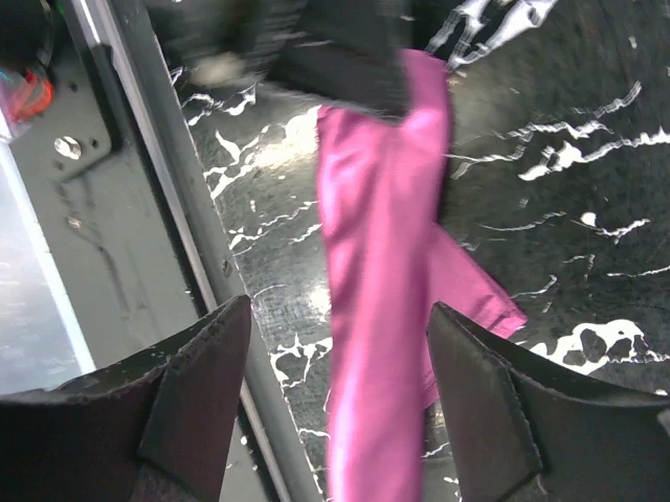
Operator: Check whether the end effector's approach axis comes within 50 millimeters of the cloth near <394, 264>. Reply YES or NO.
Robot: YES
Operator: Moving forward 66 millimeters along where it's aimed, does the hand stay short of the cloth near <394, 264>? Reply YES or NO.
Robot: NO
